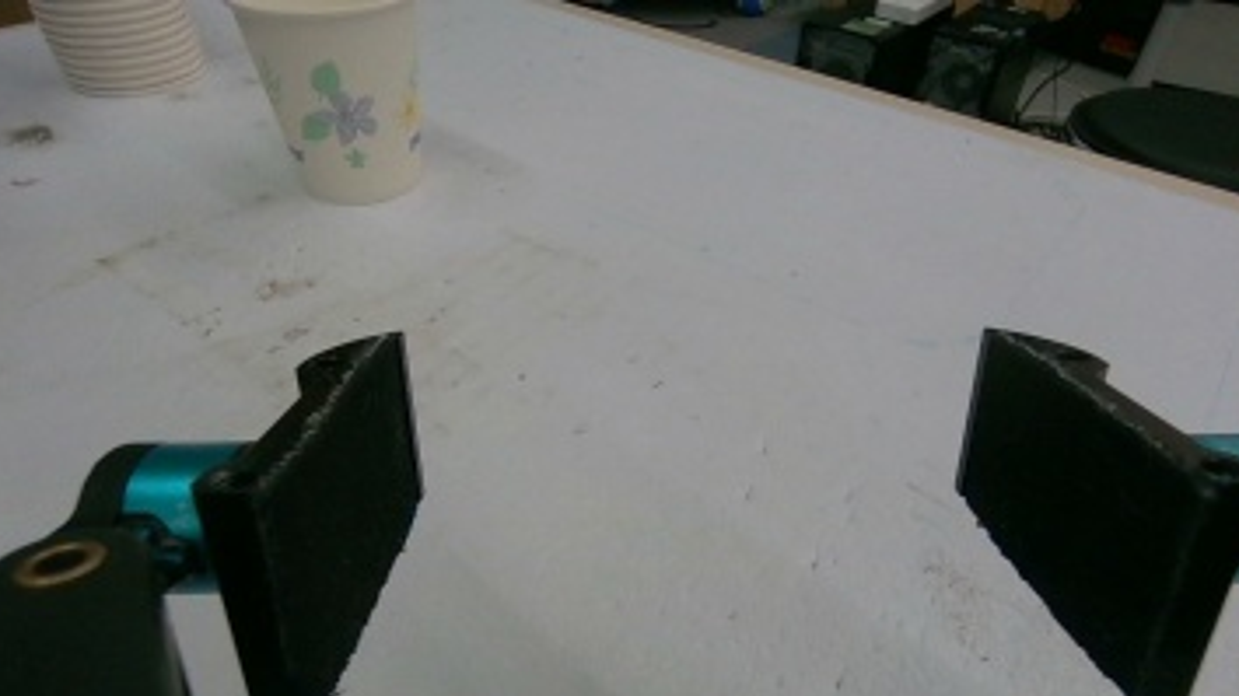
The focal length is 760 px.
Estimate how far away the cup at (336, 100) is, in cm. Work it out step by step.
True span ≈ 5.7 cm
Opposite edges: (272, 104), (418, 97)
Apparent span = √((418 − 272)² + (104 − 97)²) = 146 px
Distance = focal length × true span ÷ apparent span = 760 × 5.7 ÷ 146 = 29.7 cm
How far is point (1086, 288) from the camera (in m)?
0.297
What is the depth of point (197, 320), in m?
0.268
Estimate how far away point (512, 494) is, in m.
0.213
